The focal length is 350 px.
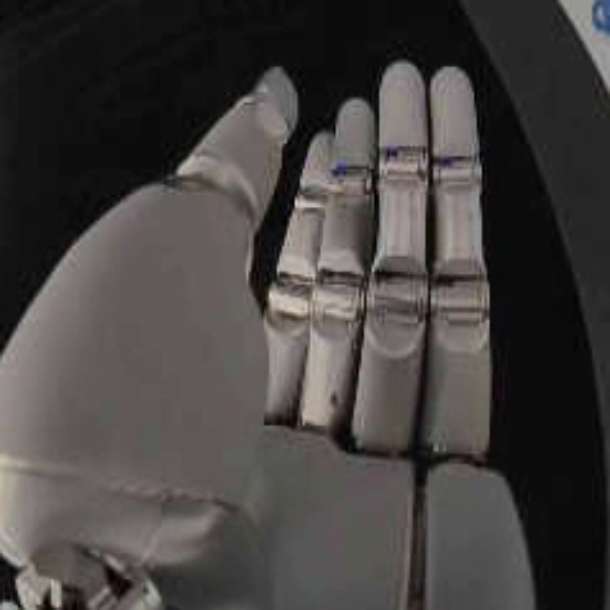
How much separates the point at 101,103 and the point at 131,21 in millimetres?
253

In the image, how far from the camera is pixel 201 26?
2.443ft

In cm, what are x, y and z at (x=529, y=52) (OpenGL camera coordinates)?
(22.1, 17.2, -26.2)

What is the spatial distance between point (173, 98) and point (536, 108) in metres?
0.727

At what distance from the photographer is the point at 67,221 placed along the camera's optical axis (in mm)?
679

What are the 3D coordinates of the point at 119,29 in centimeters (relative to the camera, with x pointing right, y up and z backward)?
(-53.4, 64.8, -79.3)

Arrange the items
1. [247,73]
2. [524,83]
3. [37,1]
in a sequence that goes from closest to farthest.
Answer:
[524,83] → [247,73] → [37,1]

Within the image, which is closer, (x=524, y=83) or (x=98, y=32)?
(x=524, y=83)

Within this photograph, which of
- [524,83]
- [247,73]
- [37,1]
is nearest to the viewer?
[524,83]

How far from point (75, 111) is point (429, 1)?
94.5 centimetres

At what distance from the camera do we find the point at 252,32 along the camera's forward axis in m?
0.718

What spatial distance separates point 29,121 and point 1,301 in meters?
0.470

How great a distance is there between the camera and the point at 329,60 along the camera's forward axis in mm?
673

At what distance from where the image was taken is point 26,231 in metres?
0.687

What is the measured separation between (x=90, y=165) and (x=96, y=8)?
56.0cm

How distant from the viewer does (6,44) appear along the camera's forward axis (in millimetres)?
892

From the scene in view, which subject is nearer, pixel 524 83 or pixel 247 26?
pixel 524 83

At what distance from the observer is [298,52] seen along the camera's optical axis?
68.9 centimetres

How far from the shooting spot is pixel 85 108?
2.444 feet

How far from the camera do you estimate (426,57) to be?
634 mm

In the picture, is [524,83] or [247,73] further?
[247,73]

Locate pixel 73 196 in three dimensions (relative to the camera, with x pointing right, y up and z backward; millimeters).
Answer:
(-549, 195, -692)

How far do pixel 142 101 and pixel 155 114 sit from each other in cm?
6.3
